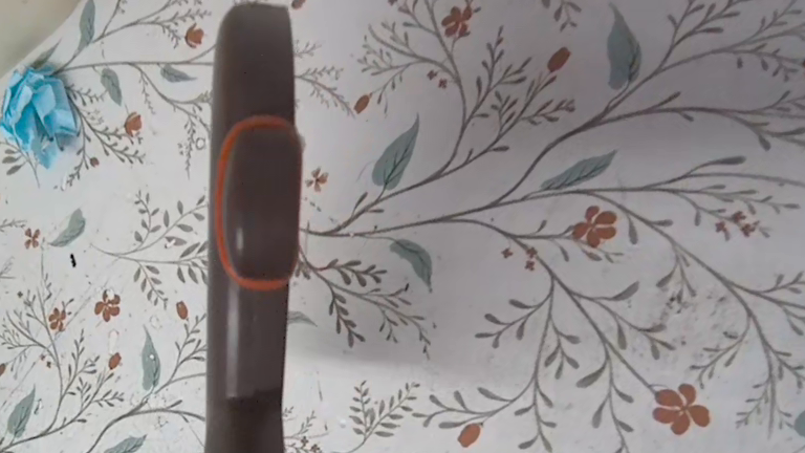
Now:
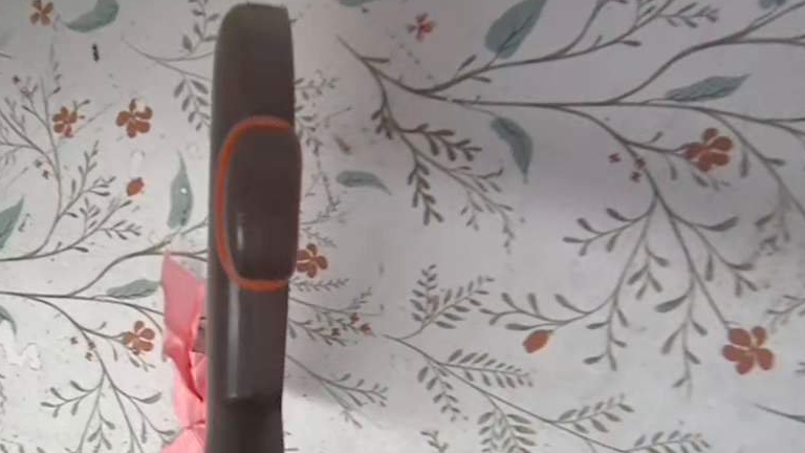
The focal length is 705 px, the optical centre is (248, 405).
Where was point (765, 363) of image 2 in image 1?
[701, 419]
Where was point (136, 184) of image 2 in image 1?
[115, 358]
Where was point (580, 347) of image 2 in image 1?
[512, 434]
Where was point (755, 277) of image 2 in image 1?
[669, 336]
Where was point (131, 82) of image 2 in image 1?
[101, 277]
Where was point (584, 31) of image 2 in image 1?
[456, 150]
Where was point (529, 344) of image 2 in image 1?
[464, 439]
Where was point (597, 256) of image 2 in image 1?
[510, 345]
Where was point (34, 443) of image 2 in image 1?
out of view
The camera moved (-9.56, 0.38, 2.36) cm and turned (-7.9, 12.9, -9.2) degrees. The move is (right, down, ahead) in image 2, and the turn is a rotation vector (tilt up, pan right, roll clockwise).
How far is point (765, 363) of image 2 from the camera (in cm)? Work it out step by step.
Same point in image 1: (701, 419)
Lens distortion: small
Without the rotation = (701, 419) rotated by (7.9, -12.9, 9.2) degrees = (503, 378)
Shift in x = 503 - 765 = -262 px
Pixels from centre = 503 - 248 = 255 px
Depth = (focal length * move right - pixels from centre * move ahead) / shift = (705 * (-9.56) - 255 * 2.36) / (-262) = (-6739.8 - 601.8) / (-262) = -7341.6 / (-262) = 28.0 cm
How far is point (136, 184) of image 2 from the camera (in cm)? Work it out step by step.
Same point in image 1: (115, 358)
Lens distortion: small, but non-square pixels can throw off triangulation
Estimated depth: about 33.3 cm
